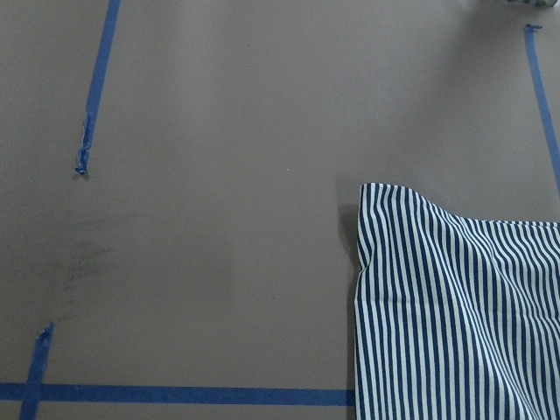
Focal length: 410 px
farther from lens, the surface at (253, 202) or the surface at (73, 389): the surface at (253, 202)
